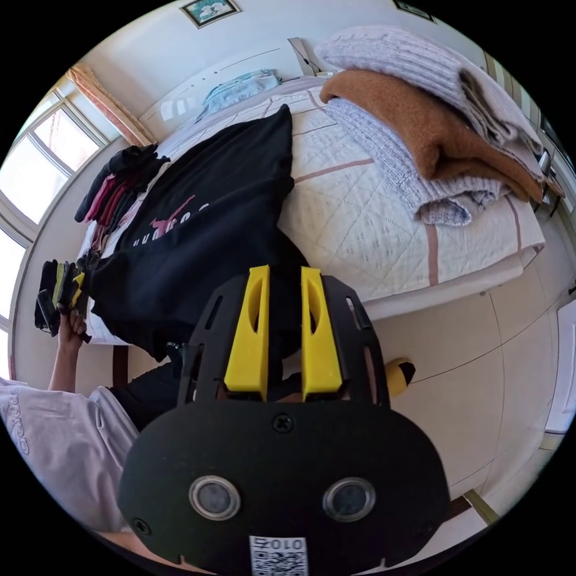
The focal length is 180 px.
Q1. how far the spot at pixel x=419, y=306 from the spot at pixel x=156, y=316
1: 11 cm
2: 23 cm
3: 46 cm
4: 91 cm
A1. 3

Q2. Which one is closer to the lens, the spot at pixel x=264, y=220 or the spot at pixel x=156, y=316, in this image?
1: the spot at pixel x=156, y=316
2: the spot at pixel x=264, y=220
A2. 2

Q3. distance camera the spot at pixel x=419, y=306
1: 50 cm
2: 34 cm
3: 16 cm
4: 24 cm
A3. 4

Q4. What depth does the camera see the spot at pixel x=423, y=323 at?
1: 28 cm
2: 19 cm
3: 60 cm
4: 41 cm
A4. 3

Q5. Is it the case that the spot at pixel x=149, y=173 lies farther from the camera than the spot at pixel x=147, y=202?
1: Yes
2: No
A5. 1

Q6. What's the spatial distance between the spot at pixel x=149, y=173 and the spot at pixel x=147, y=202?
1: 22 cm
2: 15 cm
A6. 1

